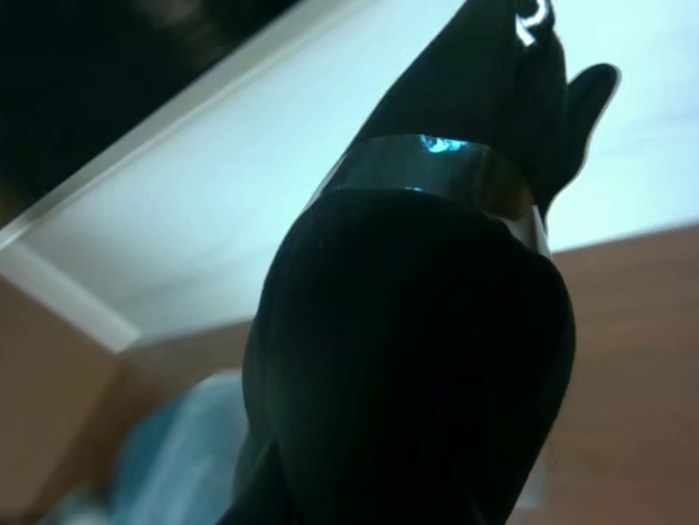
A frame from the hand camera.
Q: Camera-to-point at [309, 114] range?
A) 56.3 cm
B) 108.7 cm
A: A)
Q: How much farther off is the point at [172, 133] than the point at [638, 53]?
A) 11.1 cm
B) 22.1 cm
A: B)
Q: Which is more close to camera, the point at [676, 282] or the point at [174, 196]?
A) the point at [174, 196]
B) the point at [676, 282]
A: B)
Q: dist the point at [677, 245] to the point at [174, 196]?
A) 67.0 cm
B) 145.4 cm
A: A)
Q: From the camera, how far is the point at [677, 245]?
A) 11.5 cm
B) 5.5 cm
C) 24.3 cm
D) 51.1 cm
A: D)
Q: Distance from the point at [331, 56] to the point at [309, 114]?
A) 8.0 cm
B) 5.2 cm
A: A)
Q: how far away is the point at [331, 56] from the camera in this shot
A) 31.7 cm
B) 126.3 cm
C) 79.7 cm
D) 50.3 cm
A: D)
